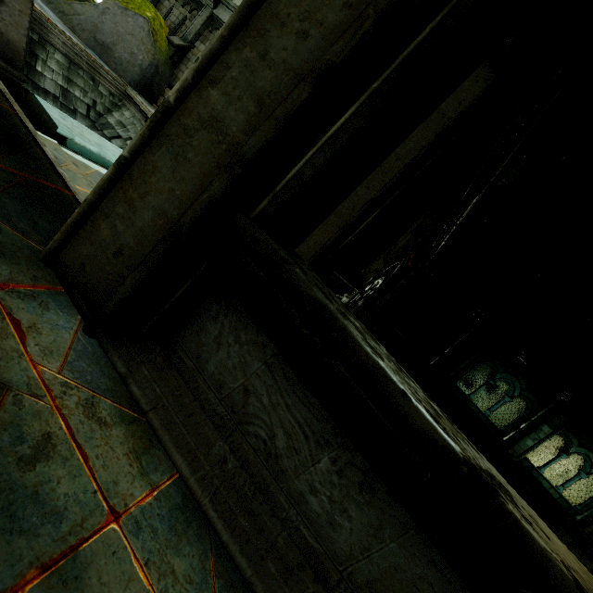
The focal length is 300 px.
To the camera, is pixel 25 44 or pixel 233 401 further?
pixel 25 44

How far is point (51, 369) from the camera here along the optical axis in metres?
1.21

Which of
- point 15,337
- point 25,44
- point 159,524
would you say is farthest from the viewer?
point 25,44

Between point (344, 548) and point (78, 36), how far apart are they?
52.6 feet

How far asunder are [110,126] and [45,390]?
1229 centimetres

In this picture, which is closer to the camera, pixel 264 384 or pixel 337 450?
pixel 337 450

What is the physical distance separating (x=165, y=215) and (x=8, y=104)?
2668 millimetres

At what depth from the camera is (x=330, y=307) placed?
4.05ft

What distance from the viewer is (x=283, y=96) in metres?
1.26

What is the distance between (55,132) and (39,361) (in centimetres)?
426

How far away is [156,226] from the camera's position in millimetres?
1415

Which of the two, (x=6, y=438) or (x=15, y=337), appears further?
(x=15, y=337)

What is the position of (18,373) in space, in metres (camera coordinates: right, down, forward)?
(-1.04, 0.29, 1.11)

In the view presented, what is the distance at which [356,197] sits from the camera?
3637 millimetres

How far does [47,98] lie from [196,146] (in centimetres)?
1128

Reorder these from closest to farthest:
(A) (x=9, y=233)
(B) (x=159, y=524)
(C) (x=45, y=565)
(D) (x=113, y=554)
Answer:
1. (C) (x=45, y=565)
2. (D) (x=113, y=554)
3. (B) (x=159, y=524)
4. (A) (x=9, y=233)

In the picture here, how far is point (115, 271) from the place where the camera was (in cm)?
147

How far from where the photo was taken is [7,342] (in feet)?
3.80

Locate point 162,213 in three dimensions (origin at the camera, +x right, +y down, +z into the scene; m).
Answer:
(-0.64, -0.39, 1.41)

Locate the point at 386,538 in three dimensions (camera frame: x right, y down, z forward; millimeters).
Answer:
(368, 987, 1208)

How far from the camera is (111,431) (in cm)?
121

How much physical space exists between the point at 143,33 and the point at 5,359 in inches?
590

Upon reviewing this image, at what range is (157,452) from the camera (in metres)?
1.30
